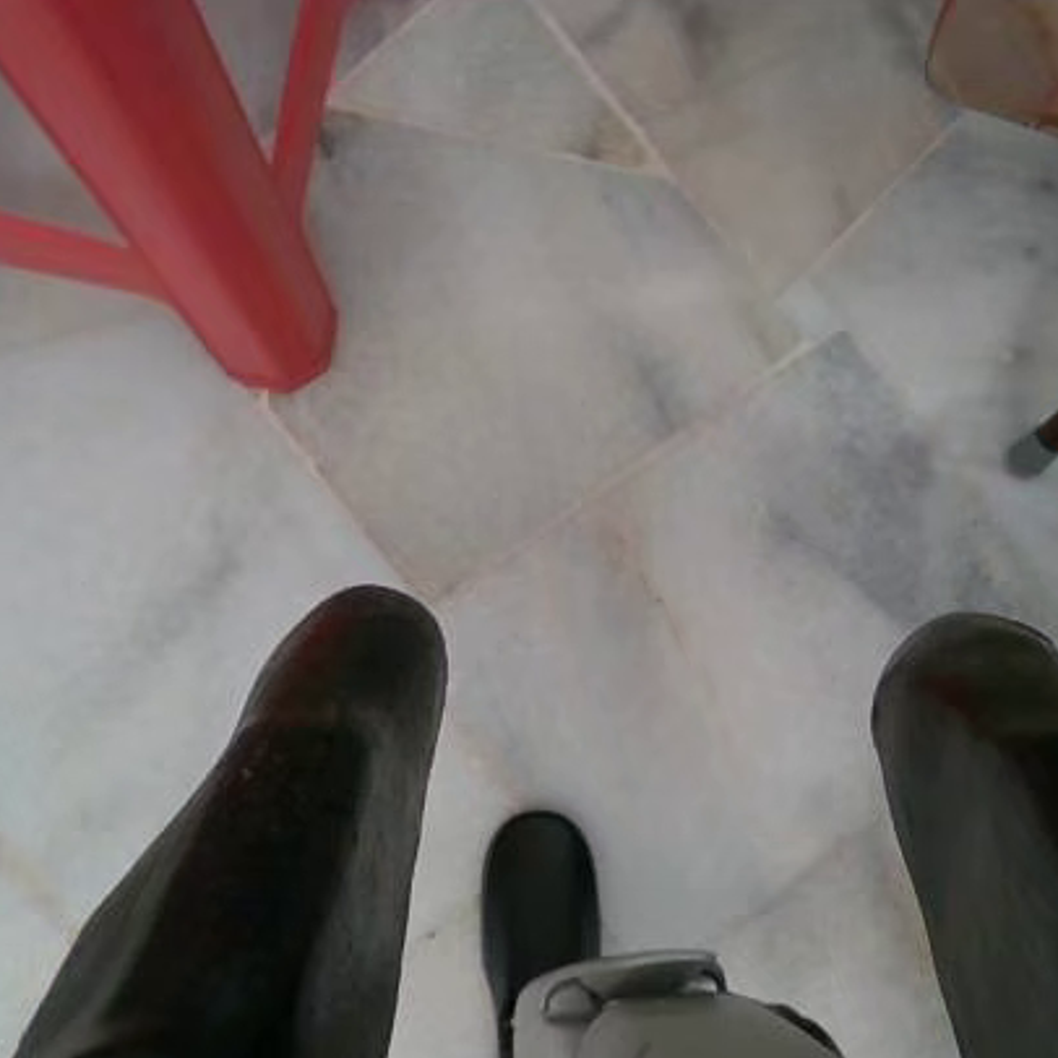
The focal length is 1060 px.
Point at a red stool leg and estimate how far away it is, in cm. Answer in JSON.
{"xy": [121, 76], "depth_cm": 40.1}
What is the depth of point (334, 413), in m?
0.672
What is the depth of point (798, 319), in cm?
69.7
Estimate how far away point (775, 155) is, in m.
0.710
